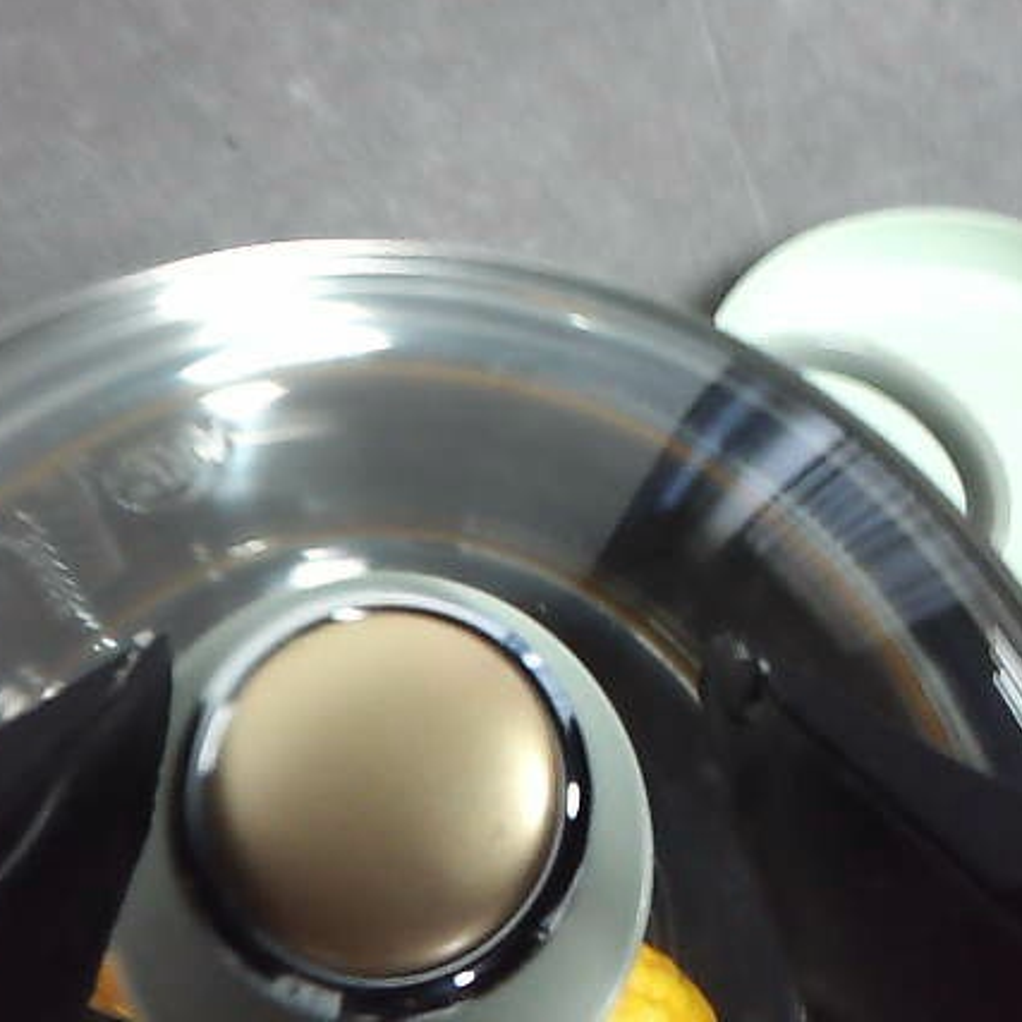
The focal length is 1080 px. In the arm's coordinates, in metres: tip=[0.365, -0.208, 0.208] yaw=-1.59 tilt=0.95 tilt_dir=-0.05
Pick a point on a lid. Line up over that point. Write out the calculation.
Lid: at (271, 453)
Where the gripper would land: (441, 668)
Offset right in the image ≈ -0.033 m
Offset up in the image ≈ 0.075 m
Image right, in the arm's axes = (cos(yaw), sin(yaw)) = (cos(-1.59), sin(-1.59)) = (-0.019, -1.000)
Image up, in the arm's axes = (-sin(yaw), cos(yaw)) = (1.000, -0.019)
Move = offset right × image right + offset up × image up = -0.033 × (-0.019, -1.000) + 0.075 × (1.000, -0.019) = (0.076, 0.032) m
Target = tip + move = (0.365, -0.208) + (0.076, 0.032) = (0.441, -0.176) m
Length of the move = √(0.076² + 0.032²) = 0.082 m
Lined up before the move (within 0.02 m)? 0.082 ≥ 0.02, so no
